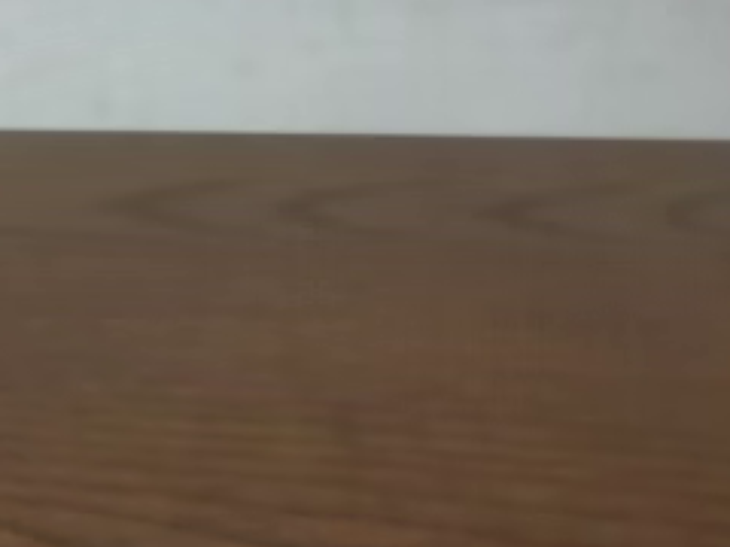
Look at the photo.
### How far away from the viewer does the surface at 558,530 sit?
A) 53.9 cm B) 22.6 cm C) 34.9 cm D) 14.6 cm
C) 34.9 cm

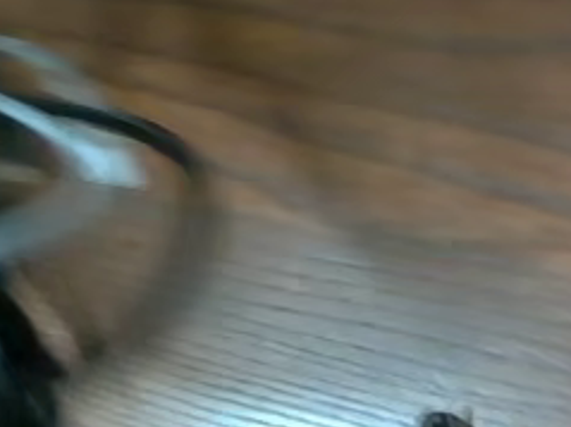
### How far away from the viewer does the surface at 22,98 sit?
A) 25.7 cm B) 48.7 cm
A) 25.7 cm

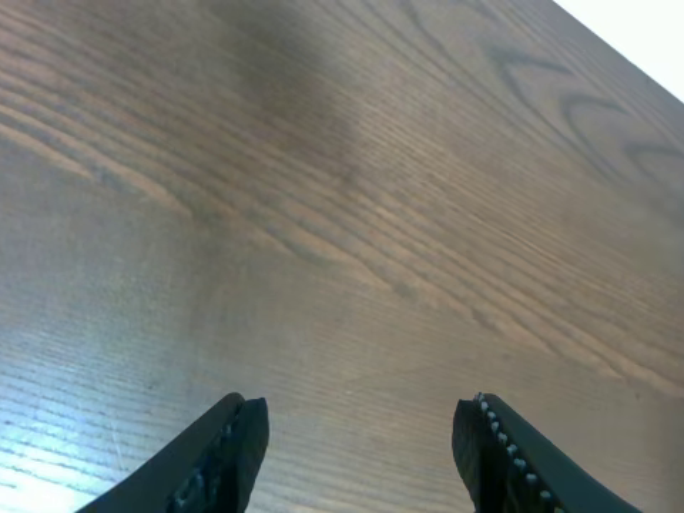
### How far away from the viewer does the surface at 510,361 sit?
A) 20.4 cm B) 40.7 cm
B) 40.7 cm

